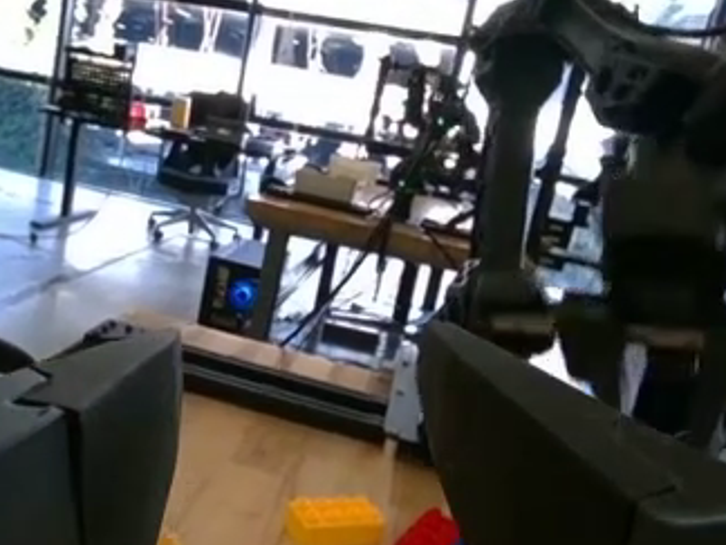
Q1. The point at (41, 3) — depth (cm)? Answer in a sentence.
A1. Measured from the camera, the point at (41, 3) is 433.8 centimeters away.

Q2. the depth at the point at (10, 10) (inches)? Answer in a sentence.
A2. The point at (10, 10) lies at roughly 171.2 inches from the camera.

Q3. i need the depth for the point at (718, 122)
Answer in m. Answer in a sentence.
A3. From the lens, the point at (718, 122) is about 0.405 meters away.

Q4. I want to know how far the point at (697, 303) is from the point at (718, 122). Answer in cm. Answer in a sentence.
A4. The straight-line distance between the point at (697, 303) and the point at (718, 122) is 9.5 centimeters.

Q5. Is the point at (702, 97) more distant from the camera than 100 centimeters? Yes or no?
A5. No.

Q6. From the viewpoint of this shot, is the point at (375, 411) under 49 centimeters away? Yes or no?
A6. No.

